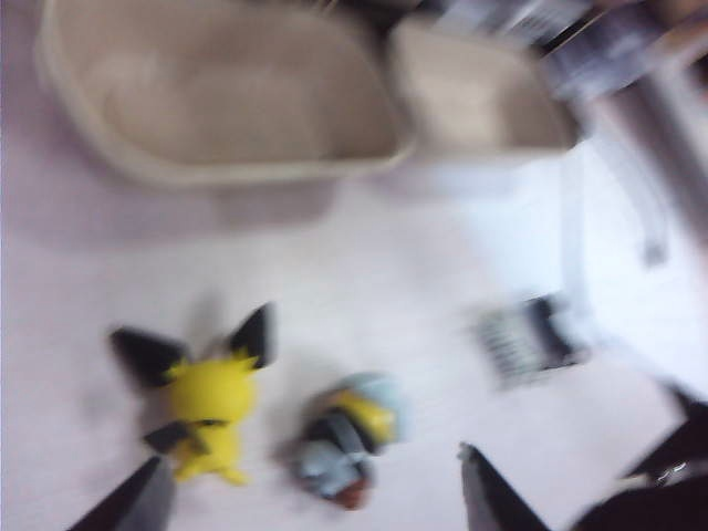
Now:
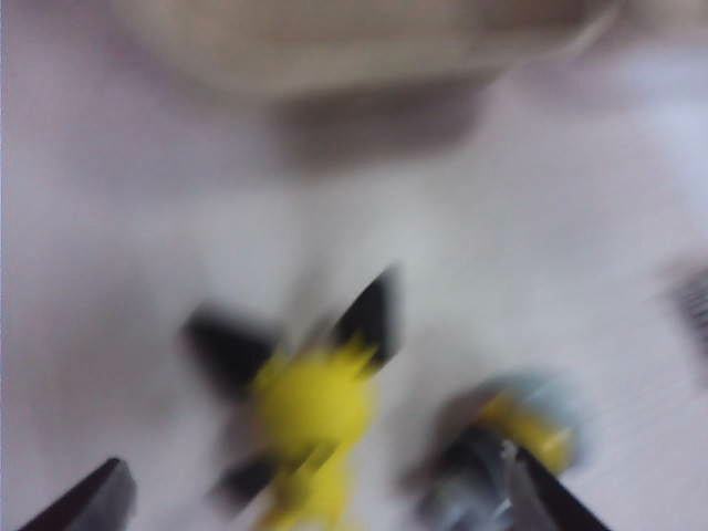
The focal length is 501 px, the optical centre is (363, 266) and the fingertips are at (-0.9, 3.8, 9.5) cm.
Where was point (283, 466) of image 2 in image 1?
[188, 435]
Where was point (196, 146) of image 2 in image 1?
[118, 211]
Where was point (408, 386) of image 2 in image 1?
[282, 386]
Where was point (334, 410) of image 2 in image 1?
[228, 398]
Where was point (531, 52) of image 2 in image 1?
[360, 167]
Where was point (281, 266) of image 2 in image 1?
[185, 297]
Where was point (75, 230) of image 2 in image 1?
[25, 265]
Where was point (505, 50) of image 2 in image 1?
[343, 165]
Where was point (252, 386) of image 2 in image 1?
[164, 380]
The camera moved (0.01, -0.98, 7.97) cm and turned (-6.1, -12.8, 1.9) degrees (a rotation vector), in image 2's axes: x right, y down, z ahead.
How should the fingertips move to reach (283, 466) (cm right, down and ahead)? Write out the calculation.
In image 1: (188, 435)
Lens distortion: small
Without the rotation = (188, 435) rotated by (6.1, 12.8, -1.9) degrees = (314, 374)
Disparity in y = 374 − 466 = -92 px
Pixels from centre = 374 − 266 = 108 px
Depth = (focal length × move down − pixels from centre × move ahead) ÷ disparity = (501 × (-0.98) − 108 × 7.97) ÷ (-92) = (-490.98 − 860.76) ÷ (-92) = -1351.74 ÷ (-92) = 14.7 cm
Right of the camera = (x − centre x) × depth ÷ focal length = (283 − 363) × 14.7 ÷ 501 = -2.3 cm
Down from the camera = (y − centre y) × depth ÷ focal length = (466 − 266) × 14.7 ÷ 501 = 5.9 cm
From the fingertips = (right, down, depth) − fingertips = (-2.3, 5.9, 14.7) − (-0.9, 3.8, 9.5) = (-1.4, 2.1, 5.2) cm
Is that point where the fingertips would close? no
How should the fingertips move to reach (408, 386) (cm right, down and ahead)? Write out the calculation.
In image 1: (282, 386)
Lens distortion: small
Without the rotation = (282, 386) rotated by (6.1, 12.8, -1.9) degrees = (398, 330)
Disparity in y = 330 − 386 = -56 px
Pixels from centre = 330 − 266 = 64 px
Depth = (focal length × move down − pixels from centre × move ahead) ÷ disparity = (501 × (-0.98) − 64 × 7.97) ÷ (-56) = (-490.98 − 510.08) ÷ (-56) = -1001.06 ÷ (-56) = 17.9 cm
Right of the camera = (x − centre x) × depth ÷ focal length = (408 − 363) × 17.9 ÷ 501 = 1.6 cm
Down from the camera = (y − centre y) × depth ÷ focal length = (386 − 266) × 17.9 ÷ 501 = 4.3 cm
From the fingertips = (right, down, depth) − fingertips = (1.6, 4.3, 17.9) − (-0.9, 3.8, 9.5) = (2.5, 0.5, 8.4) cm
Is that point where the fingertips would close? no
